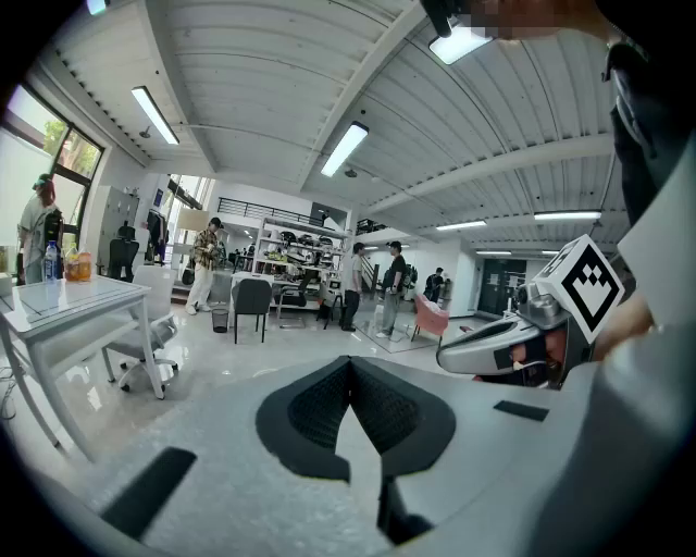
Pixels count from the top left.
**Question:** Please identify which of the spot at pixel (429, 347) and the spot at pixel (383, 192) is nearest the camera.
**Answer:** the spot at pixel (429, 347)

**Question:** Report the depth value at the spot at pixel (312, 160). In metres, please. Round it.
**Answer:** 2.4 metres

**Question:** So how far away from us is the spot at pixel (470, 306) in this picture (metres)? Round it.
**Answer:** 5.4 metres

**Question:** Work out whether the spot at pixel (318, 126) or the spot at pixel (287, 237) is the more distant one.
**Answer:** the spot at pixel (287, 237)

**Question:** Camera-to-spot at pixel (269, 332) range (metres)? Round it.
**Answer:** 2.2 metres

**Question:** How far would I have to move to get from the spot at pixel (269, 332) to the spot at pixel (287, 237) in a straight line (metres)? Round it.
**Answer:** 1.8 metres

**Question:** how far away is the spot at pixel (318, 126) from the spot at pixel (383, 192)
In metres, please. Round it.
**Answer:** 2.0 metres

